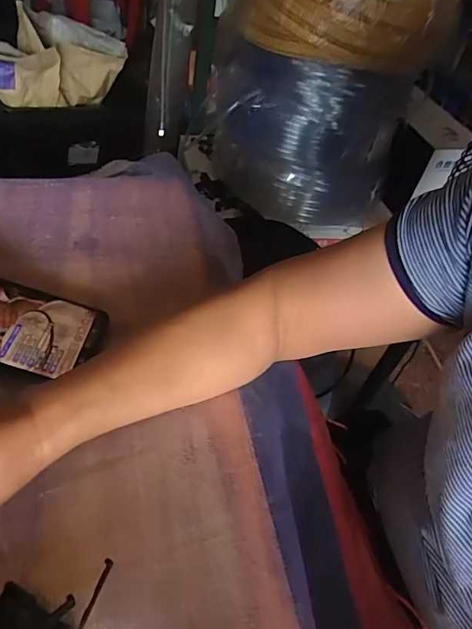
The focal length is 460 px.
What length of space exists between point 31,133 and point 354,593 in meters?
1.160

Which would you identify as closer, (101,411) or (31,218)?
(101,411)

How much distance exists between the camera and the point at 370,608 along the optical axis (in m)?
0.363

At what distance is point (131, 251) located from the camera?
44.9 cm

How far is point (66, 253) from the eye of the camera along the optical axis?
434mm

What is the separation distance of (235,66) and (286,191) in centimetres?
25.0

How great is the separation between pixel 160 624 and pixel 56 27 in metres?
1.242

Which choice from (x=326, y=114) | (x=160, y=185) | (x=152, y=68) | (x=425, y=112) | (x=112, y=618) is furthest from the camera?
(x=152, y=68)

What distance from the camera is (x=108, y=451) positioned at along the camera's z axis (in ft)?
1.007

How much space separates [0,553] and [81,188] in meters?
0.369

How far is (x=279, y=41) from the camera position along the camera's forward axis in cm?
73.6

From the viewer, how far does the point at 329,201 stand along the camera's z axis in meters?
0.917

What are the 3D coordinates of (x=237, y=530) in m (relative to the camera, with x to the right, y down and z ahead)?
(0.000, 0.132, 0.291)

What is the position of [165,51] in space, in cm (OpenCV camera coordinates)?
(-16.9, -62.8, 104.7)

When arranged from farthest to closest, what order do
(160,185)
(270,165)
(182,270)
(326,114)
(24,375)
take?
1. (270,165)
2. (326,114)
3. (160,185)
4. (182,270)
5. (24,375)

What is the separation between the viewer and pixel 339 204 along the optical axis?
0.935 metres

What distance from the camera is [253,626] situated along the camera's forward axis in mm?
260

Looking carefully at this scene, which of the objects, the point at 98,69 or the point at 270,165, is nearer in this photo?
the point at 270,165

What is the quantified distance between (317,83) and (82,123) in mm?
632

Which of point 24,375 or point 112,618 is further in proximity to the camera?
point 24,375

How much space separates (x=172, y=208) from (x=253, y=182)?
0.454 meters

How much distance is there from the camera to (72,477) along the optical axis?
29.1cm

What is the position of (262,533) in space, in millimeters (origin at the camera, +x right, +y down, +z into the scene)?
(15, 135, 293)
